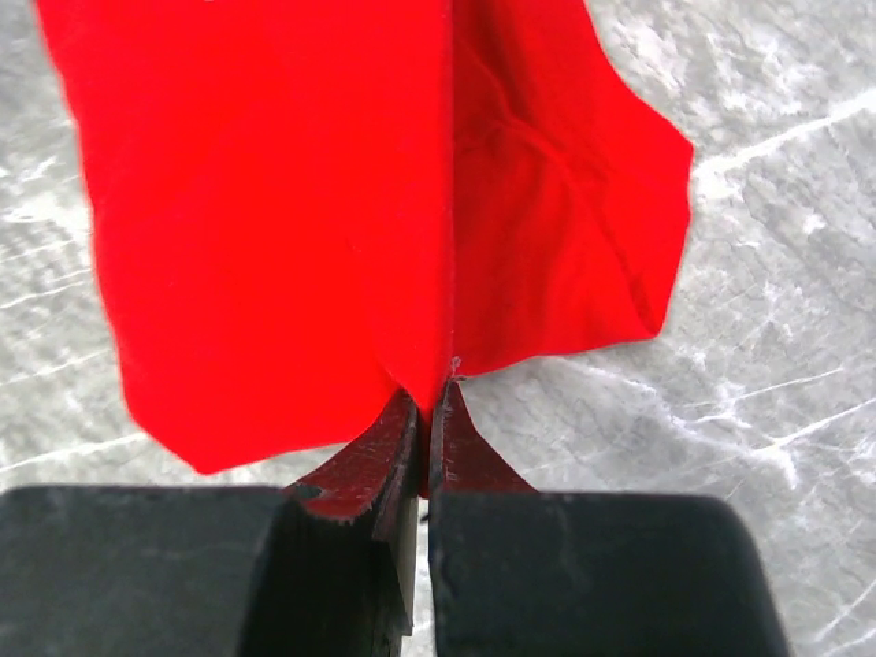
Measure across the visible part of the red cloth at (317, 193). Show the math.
True span ≈ 23.6 cm
Endpoints: (95, 242), (659, 119)
Span in the image = √((659 - 95)² + (242 - 119)²) = 577 px
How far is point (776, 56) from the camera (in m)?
0.204
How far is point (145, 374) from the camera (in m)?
0.232
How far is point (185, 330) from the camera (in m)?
0.226
